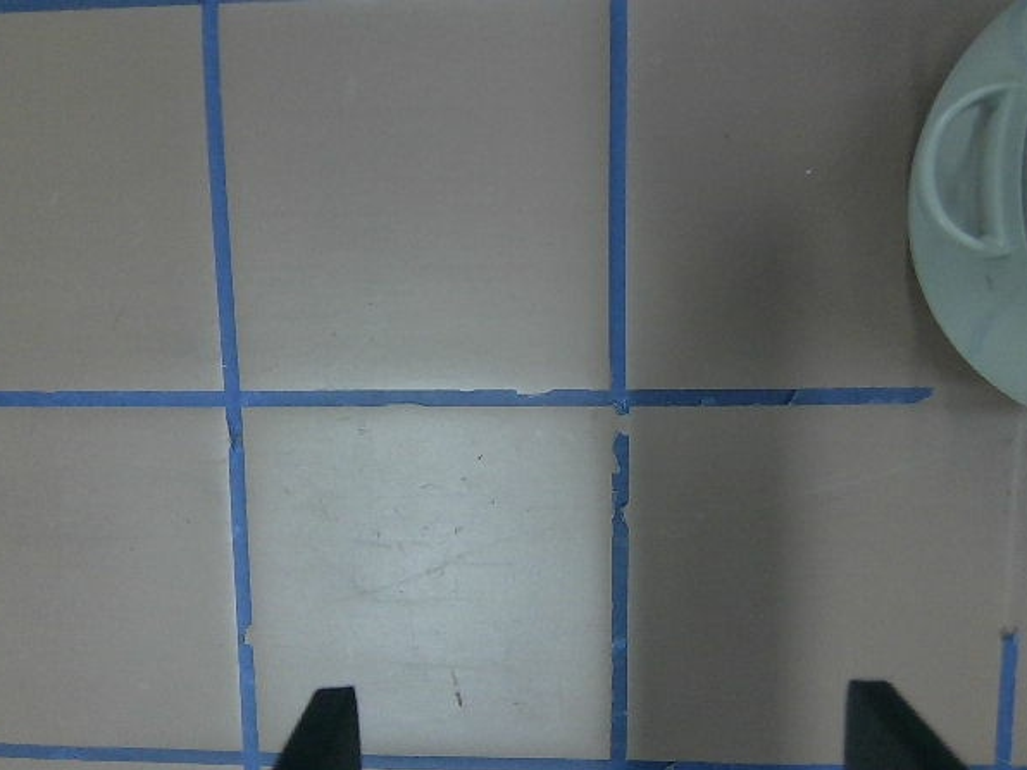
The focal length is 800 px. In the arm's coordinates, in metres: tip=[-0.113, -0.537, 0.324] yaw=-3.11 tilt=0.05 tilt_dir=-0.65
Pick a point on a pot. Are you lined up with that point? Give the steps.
Pot: pixel (993, 223)
Where the gripper would land: (581, 468)
Error right in the image ≈ 0.178 m
Error up in the image ≈ 0.121 m
Image right, in the arm's axes = (cos(yaw), sin(yaw)) = (cos(-3.11), sin(-3.11)) = (-1.000, -0.032)
Image up, in the arm's axes = (-sin(yaw), cos(yaw)) = (0.032, -1.000)
Move = error right × image right + error up × image up = 0.178 × (-1.000, -0.032) + 0.121 × (0.032, -1.000) = (-0.174, -0.127) m
Target = tip + move = (-0.113, -0.537) + (-0.174, -0.127) = (-0.287, -0.664) m
Distance to move = √((-0.174)² + (-0.127)²) = 0.215 m
Lined up (within 0.02 m)? 0.215 ≥ 0.02, so no
